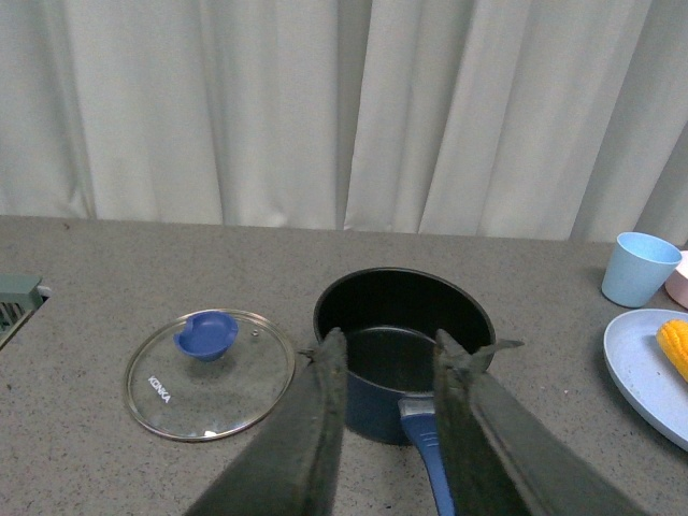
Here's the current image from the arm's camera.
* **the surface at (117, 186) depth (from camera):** 26.0 inches
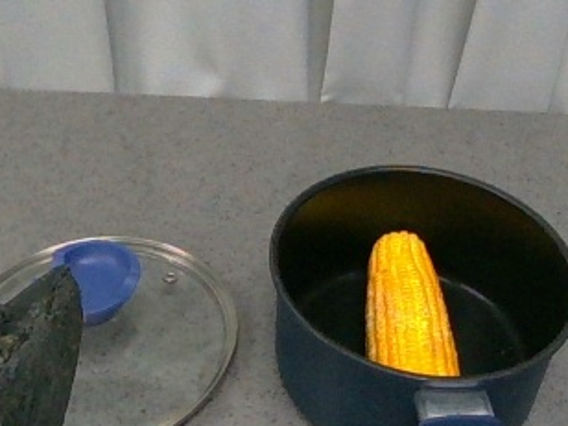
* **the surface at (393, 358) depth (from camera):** 15.1 inches
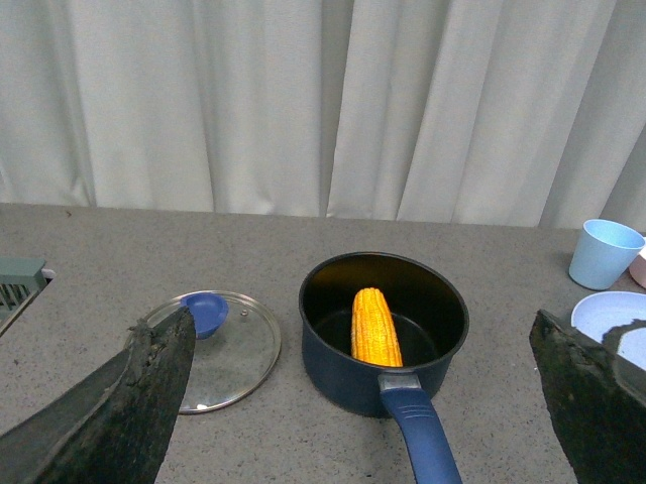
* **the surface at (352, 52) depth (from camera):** 21.5 inches
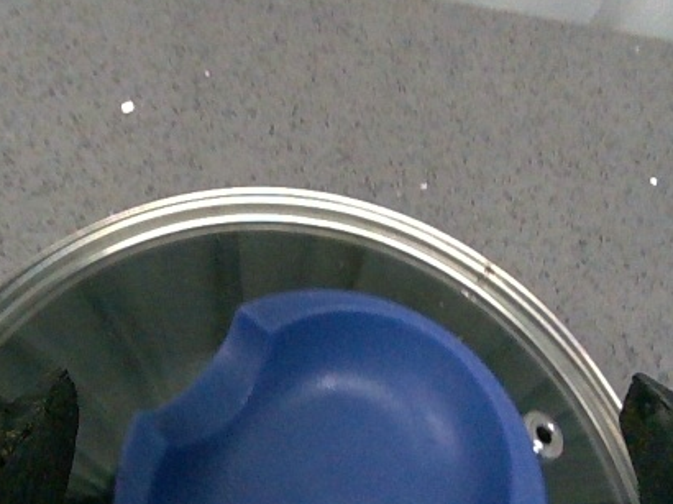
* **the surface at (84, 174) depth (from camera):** 10.5 inches
